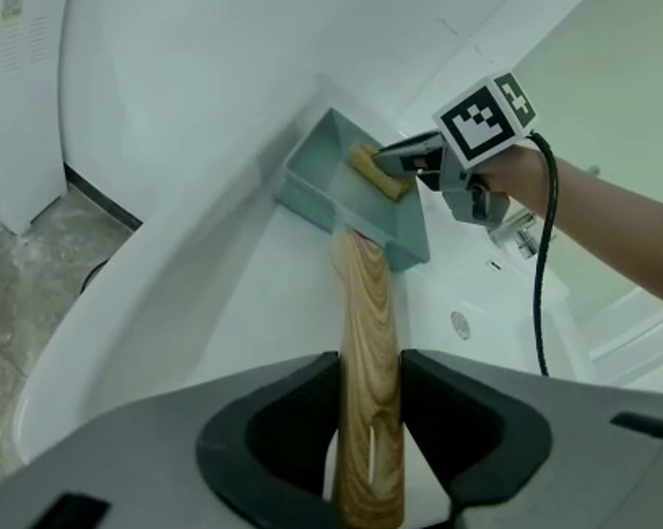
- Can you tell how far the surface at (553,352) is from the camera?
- 494 millimetres
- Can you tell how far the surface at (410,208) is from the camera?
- 289 millimetres
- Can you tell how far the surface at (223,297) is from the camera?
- 150 millimetres
